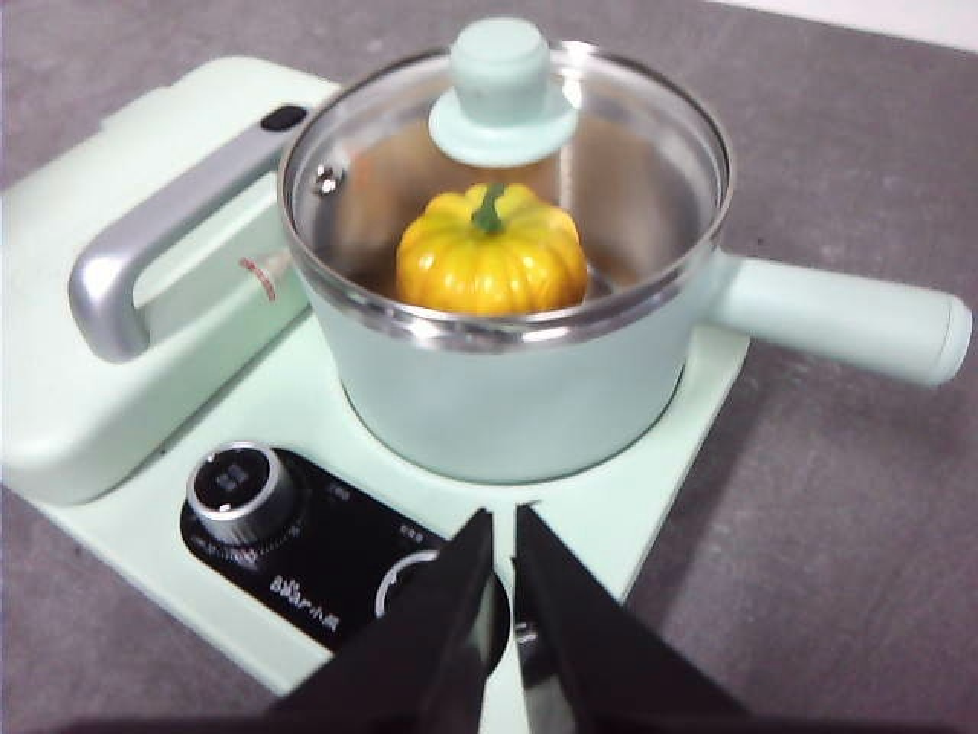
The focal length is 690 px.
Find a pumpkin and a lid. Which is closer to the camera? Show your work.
Pumpkin: at (489, 254), depth ≈ 27.4 cm
Lid: at (505, 109), depth ≈ 21.4 cm
Compare the depths: 21.4 < 27.4
Closer to the camera: lid
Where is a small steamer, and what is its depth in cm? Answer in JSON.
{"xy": [514, 373], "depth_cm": 21.1}
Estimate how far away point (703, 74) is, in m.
0.552
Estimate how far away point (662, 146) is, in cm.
26.6
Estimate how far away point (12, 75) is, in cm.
60.9
